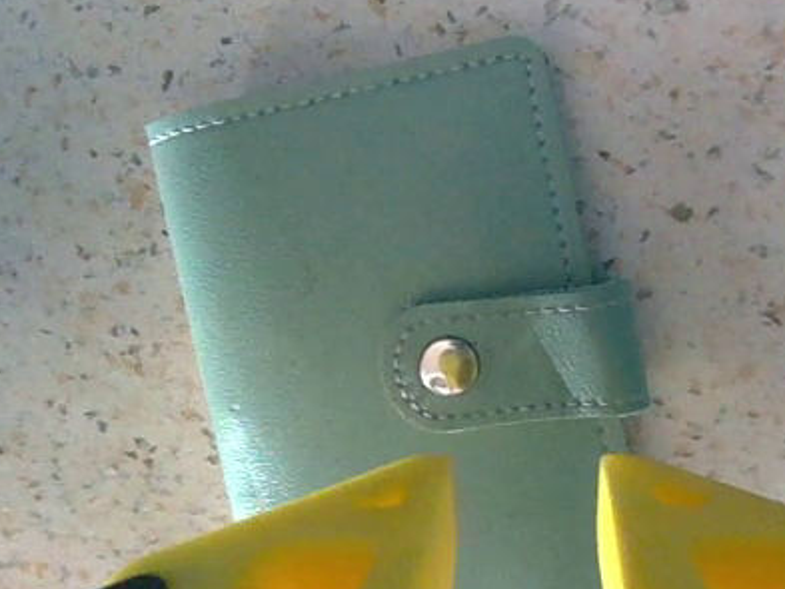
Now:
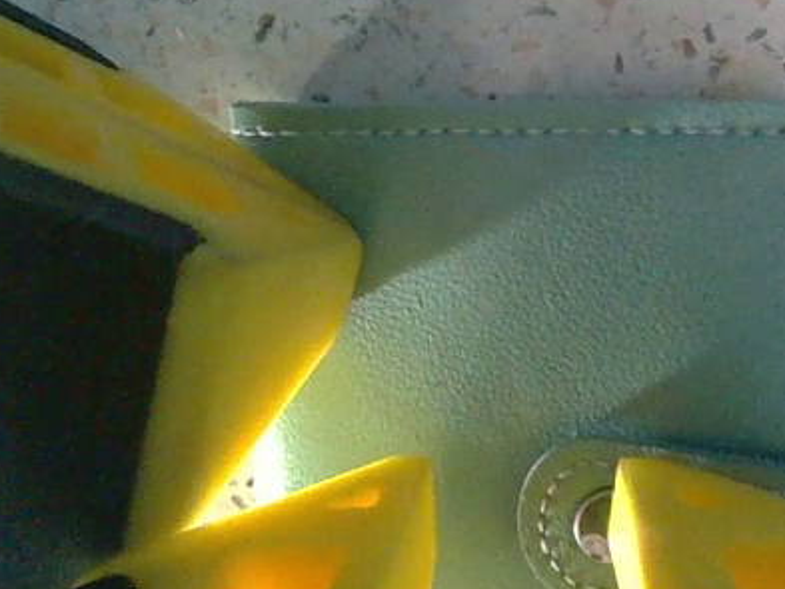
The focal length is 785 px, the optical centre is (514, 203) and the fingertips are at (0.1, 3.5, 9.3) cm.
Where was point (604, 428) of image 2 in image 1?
[428, 295]
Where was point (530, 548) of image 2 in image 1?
[393, 395]
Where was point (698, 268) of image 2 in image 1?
[460, 169]
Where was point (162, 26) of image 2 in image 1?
[101, 94]
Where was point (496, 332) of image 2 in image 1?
[340, 243]
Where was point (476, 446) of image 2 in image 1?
[344, 329]
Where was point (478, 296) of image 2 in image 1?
[324, 220]
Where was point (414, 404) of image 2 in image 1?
[293, 307]
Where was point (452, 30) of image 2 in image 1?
[288, 54]
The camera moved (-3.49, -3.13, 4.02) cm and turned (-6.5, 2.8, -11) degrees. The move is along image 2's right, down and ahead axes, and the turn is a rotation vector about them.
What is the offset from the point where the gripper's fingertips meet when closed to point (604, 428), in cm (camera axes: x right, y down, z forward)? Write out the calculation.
Match in image 1: (428, 295)
Lens distortion: small
Without the rotation = (428, 295) rotated by (6.5, -2.8, 11) degrees = (382, 185)
Disparity in y = 185 - 428 = -243 px
Pixels from centre = 185 - 203 = -18 px
Depth = (focal length * move down - pixels from centre * move ahead) / disparity = (785 * (-3.13) - (-18) * 4.02) / (-243) = (-2457.05 - (-72.36)) / (-243) = -2384.69 / (-243) = 9.8 cm
Right of the camera = (x - centre x) * depth / focal length = (604 - 514) * 9.8 / 785 = 1.1 cm
Down from the camera = (y - centre y) * depth / focal length = (428 - 203) * 9.8 / 785 = 2.8 cm
From the fingertips = (right, down, depth) - fingertips = (1.1, 2.8, 9.8) - (0.1, 3.5, 9.3) = (1.0, -0.7, 0.5) cm
Between the fingers? maybe
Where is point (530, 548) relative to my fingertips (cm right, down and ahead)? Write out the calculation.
Match in image 1: (393, 395)
Lens distortion: small
Without the rotation = (393, 395) rotated by (6.5, -2.8, 11) degrees = (331, 275)
Disparity in y = 275 - 548 = -273 px
Pixels from centre = 275 - 203 = 72 px
Depth = (focal length * move down - pixels from centre * move ahead) / disparity = (785 * (-3.13) - 72 * 4.02) / (-273) = (-2457.05 - 289.44) / (-273) = -2746.49 / (-273) = 10.1 cm
Right of the camera = (x - centre x) * depth / focal length = (530 - 514) * 10.1 / 785 = 0.2 cm
Down from the camera = (y - centre y) * depth / focal length = (548 - 203) * 10.1 / 785 = 4.4 cm
From the fingertips = (right, down, depth) - fingertips = (0.2, 4.4, 10.1) - (0.1, 3.5, 9.3) = (0.1, 0.9, 0.8) cm
Between the fingers? maybe
